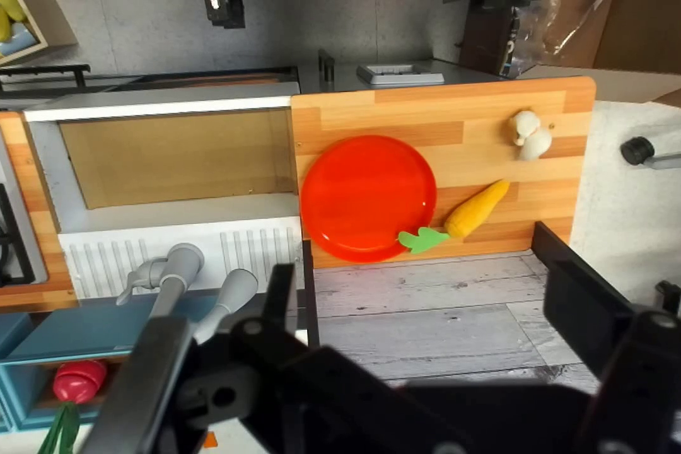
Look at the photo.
<question>Relative to the camera, where is the carrot plushie? Axes are x right, y down, z forward; units are centimeters.</question>
<answer>(18.4, -2.7, 64.1)</answer>
